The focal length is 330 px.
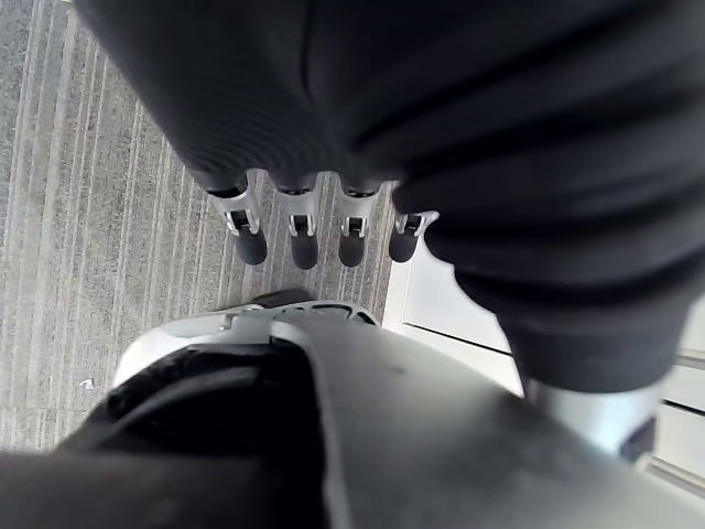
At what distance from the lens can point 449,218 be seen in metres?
0.07

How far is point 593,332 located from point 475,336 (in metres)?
0.39

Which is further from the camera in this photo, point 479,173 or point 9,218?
point 9,218

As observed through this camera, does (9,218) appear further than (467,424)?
Yes

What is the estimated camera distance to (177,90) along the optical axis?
0.07 meters

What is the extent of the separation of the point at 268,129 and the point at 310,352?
0.186ft

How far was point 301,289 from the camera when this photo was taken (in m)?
0.62

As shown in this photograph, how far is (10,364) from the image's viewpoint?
1.640ft

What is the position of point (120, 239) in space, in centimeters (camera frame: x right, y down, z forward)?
(-38.5, -5.4, 53.1)

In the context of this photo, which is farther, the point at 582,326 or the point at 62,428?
the point at 62,428

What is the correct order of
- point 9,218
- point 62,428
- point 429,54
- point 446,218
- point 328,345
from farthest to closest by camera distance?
point 62,428 → point 9,218 → point 328,345 → point 446,218 → point 429,54

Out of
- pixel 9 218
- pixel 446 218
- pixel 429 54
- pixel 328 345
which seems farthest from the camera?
pixel 9 218

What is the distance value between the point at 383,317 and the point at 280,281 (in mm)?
219

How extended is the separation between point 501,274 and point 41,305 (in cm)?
68.2

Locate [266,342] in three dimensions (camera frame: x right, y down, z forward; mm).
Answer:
(-28, 20, 97)

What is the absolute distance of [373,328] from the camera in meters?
0.11

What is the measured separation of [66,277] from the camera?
514 millimetres

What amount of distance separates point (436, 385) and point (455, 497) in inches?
0.91

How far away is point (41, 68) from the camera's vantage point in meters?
0.48

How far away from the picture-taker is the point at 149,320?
1.809 ft

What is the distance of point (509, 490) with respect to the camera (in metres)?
0.07

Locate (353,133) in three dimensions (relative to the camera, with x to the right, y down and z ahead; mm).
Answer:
(-2, -30, 71)

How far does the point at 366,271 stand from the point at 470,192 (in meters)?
0.59
